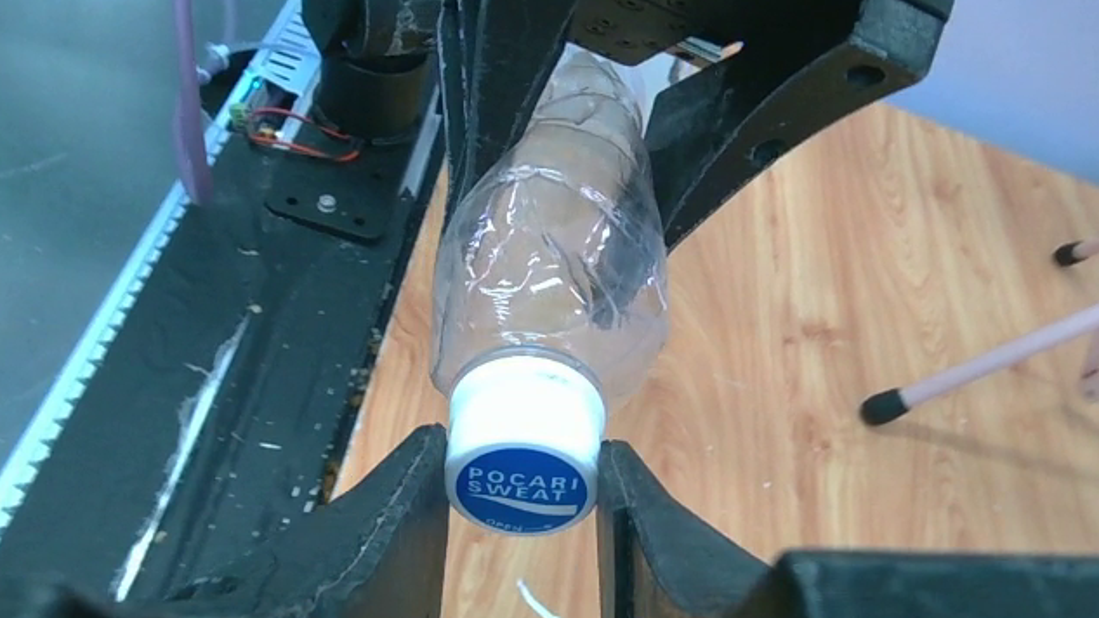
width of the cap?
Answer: 27 mm
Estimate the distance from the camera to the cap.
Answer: 134 mm
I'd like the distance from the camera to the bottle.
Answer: 158 mm
